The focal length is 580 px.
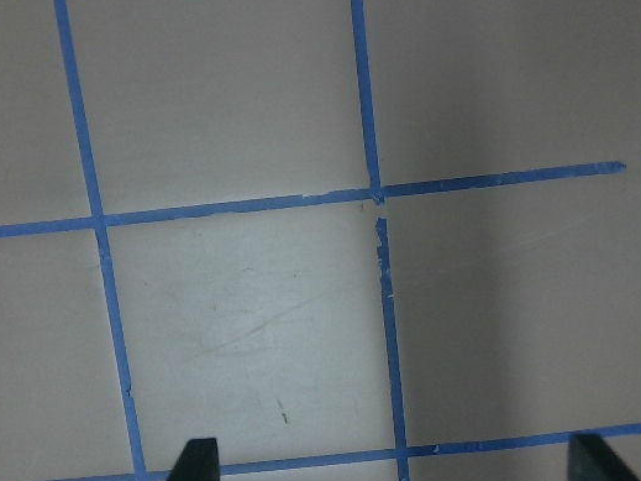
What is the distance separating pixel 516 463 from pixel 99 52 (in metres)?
0.509

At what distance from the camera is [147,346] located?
0.522 metres

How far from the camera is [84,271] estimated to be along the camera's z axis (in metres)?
0.511

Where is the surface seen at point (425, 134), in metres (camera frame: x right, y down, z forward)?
(0.087, -0.088, 0.474)

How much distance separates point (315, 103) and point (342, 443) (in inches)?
12.00

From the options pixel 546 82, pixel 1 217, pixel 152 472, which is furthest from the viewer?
pixel 152 472

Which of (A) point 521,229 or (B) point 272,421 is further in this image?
(B) point 272,421

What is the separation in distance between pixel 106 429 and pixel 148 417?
1.62 inches

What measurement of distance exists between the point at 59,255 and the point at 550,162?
424 millimetres

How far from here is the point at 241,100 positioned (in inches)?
18.76

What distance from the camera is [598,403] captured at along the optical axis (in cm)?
51.0

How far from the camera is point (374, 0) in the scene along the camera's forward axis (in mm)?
455

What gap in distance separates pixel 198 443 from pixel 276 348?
376 millimetres

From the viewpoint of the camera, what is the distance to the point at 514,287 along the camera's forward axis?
1.622ft

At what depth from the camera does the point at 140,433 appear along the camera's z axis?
1.768 ft

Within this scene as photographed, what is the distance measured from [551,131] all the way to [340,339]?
0.826 feet

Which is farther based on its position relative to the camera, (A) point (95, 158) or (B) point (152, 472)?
(B) point (152, 472)

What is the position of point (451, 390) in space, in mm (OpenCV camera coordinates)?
(118, 135, 515)

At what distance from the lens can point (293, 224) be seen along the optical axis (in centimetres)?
49.4

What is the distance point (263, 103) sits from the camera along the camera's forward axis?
0.476 metres

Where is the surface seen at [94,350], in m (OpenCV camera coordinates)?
(-0.200, 0.098, 0.525)

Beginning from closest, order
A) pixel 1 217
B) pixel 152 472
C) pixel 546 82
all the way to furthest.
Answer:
pixel 546 82 → pixel 1 217 → pixel 152 472

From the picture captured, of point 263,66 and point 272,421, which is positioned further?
point 272,421
